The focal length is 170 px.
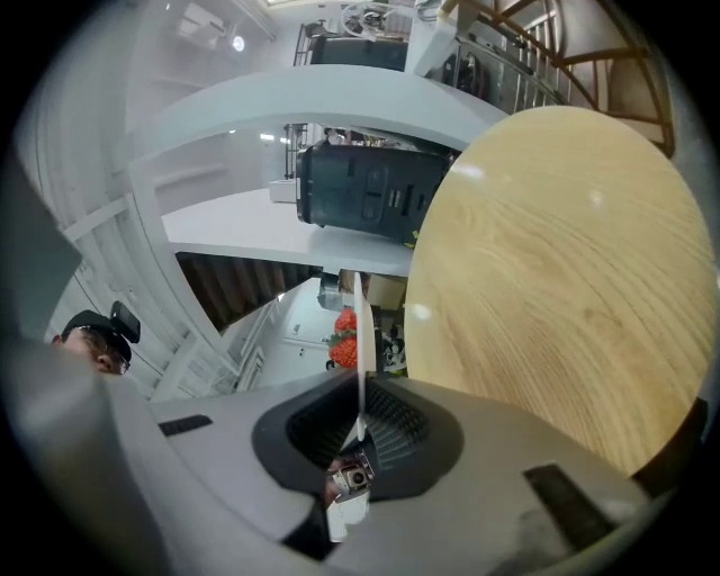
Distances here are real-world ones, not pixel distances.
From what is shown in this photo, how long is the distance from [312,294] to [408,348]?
4287mm

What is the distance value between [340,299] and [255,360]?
2.025 metres

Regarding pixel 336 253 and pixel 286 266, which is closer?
pixel 336 253

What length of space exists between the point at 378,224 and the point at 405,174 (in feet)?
1.103

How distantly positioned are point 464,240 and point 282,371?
353.9cm

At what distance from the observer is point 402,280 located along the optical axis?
1.133 m

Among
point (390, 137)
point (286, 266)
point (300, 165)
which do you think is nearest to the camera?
point (300, 165)

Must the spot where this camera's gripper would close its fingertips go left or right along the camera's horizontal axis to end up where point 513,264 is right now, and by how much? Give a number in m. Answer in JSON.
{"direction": "right", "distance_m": 0.188}

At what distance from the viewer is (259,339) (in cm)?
291.0

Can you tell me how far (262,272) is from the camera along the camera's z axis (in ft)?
7.335

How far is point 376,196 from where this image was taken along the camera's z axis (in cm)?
93.1

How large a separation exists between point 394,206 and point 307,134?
5696 mm

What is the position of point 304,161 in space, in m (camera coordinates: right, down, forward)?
(-0.319, -0.696, 0.819)

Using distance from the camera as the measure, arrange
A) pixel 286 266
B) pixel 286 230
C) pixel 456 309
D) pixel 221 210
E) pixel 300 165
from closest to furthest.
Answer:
1. pixel 456 309
2. pixel 300 165
3. pixel 286 230
4. pixel 221 210
5. pixel 286 266

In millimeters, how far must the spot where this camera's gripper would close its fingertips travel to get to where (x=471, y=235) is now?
269

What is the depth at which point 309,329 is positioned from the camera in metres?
3.704

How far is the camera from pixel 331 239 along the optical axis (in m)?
1.257

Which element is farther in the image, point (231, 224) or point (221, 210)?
point (221, 210)

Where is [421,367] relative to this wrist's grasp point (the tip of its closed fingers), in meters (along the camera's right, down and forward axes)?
(0.146, 0.139, 0.249)

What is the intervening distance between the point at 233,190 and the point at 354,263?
6241 millimetres

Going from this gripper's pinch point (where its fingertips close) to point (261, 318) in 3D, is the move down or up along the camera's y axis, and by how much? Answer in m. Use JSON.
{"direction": "down", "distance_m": 0.619}

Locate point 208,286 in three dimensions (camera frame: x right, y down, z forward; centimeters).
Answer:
(-180.4, 3.0, 162.5)

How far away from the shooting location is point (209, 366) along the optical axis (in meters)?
1.774

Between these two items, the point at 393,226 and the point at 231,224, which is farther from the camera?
the point at 231,224

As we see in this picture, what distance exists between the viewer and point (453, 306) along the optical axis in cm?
27.6

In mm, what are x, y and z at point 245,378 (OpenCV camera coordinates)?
(-1927, 1595, 2320)

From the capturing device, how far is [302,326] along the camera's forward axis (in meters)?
3.713
